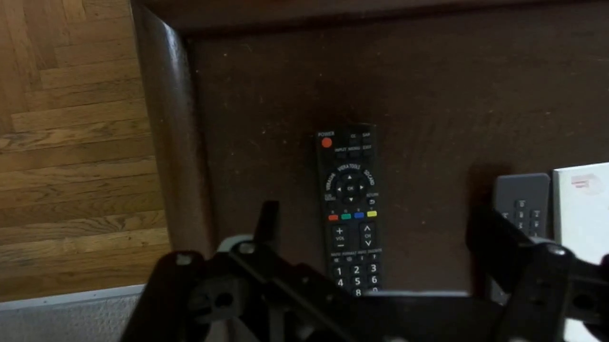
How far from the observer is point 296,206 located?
12.37 inches

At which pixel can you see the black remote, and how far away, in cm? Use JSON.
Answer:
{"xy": [350, 200], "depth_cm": 28.6}

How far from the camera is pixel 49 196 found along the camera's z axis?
1011mm

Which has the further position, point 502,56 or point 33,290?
point 33,290

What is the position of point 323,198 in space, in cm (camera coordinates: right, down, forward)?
(1.3, 2.2, 28.7)

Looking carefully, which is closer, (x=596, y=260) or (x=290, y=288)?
(x=290, y=288)

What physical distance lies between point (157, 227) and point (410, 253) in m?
0.889

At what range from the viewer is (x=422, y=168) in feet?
1.013

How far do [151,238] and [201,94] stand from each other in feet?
2.834

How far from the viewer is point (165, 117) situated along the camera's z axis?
279 mm

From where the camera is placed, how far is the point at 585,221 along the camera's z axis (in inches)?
12.16

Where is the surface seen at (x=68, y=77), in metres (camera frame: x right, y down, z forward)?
(-0.651, -0.261, 0.953)

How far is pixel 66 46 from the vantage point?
940mm

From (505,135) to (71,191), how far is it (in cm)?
110.9

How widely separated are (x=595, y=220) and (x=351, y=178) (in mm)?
224

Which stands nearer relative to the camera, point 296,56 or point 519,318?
point 519,318

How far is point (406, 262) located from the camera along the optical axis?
323 mm

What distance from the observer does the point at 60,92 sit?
96.0cm
